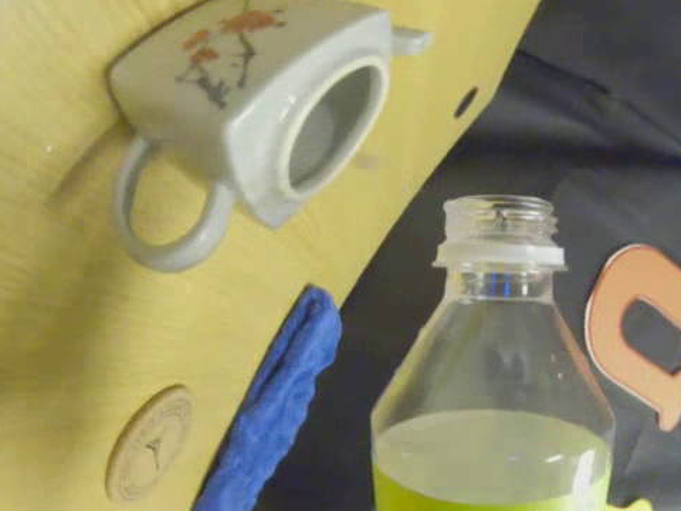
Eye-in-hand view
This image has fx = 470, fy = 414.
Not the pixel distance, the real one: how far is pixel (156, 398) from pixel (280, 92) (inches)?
Approx. 10.8 in
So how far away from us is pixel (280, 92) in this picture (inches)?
Approx. 4.7 in
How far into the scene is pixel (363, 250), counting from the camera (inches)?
Approx. 24.8 in
